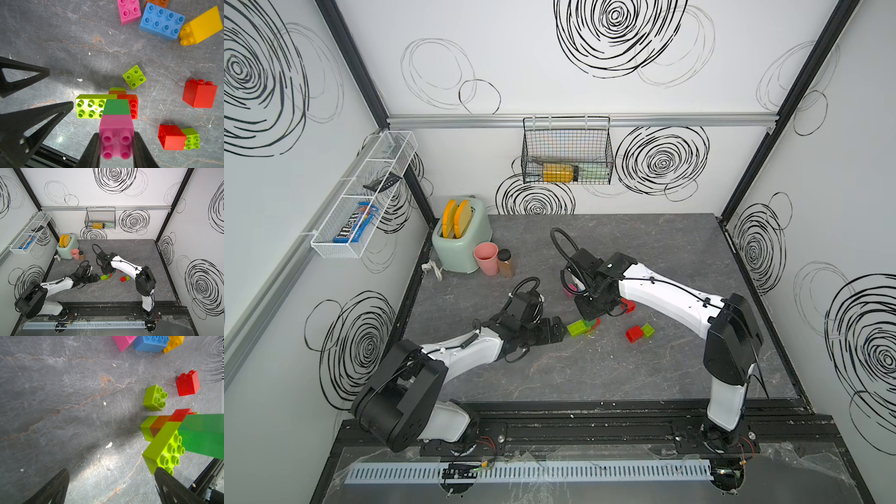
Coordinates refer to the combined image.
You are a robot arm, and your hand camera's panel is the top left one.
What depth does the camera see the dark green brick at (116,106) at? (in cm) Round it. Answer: approx. 12 cm
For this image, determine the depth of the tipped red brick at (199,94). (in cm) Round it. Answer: approx. 15 cm
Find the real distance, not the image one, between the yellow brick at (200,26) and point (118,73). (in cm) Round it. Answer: approx. 14 cm
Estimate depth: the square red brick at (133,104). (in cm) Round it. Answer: approx. 14 cm
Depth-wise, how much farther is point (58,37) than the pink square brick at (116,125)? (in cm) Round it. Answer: approx. 10 cm
